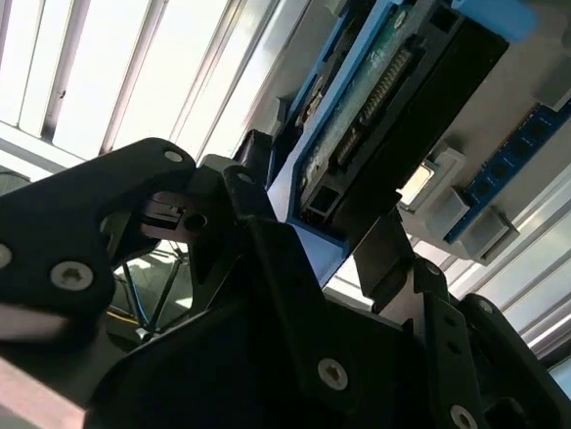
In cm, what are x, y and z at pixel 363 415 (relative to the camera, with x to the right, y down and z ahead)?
(1.4, 3.5, 6.8)

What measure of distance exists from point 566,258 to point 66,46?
40.8 centimetres

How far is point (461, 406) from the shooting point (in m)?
0.071

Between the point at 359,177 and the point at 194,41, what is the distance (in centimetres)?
18.1

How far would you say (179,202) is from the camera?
9.9 centimetres

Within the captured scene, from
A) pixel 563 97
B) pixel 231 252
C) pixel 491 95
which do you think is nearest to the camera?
pixel 231 252

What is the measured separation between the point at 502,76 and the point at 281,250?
0.218m

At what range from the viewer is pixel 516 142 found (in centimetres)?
24.6

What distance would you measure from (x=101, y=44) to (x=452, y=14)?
22.6 cm

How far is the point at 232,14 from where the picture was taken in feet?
0.749

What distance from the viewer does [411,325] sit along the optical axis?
9.5cm

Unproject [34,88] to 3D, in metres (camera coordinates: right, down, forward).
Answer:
(-0.167, -0.084, 0.257)

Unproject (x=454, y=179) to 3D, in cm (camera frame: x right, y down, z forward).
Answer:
(12.0, -2.5, 27.3)

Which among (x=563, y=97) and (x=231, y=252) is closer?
(x=231, y=252)

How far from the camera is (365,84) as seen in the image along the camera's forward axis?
10.8 cm

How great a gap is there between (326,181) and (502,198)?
0.745 feet

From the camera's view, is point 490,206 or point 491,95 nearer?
point 491,95

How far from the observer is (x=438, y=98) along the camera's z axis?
3.62 inches

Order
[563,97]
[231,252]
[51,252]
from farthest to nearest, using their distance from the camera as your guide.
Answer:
[563,97] → [231,252] → [51,252]

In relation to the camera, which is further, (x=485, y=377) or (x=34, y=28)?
(x=34, y=28)

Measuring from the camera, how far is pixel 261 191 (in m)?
0.111

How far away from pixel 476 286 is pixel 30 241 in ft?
1.154

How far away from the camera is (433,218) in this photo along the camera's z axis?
0.283 m
